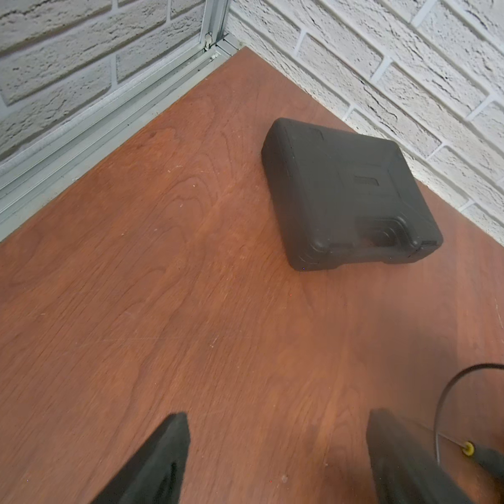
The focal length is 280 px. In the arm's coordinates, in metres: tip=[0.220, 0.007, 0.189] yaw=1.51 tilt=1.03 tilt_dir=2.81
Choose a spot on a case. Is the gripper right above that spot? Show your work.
Case: at (345, 196)
Spot straight below the gripper: (193, 420)
Error right in the picture ≈ 0.140 m
Error up in the picture ≈ 0.229 m
Picture right, in the arm's axes = (cos(yaw), sin(yaw)) = (cos(1.51), sin(1.51)) = (0.061, 0.998)
Picture up, in the arm's axes = (-sin(yaw), cos(yaw)) = (-0.998, 0.061)
Move = error right × picture right + error up × picture up = 0.140 × (0.061, 0.998) + 0.229 × (-0.998, 0.061) = (-0.220, 0.154) m
New position = tip + move = (0.220, 0.007) + (-0.220, 0.154) = (0.000, 0.161) m
Distance to move = √((-0.220)² + 0.154²) = 0.269 m
Lined up (within 0.02 m)? 0.269 ≥ 0.02, so no
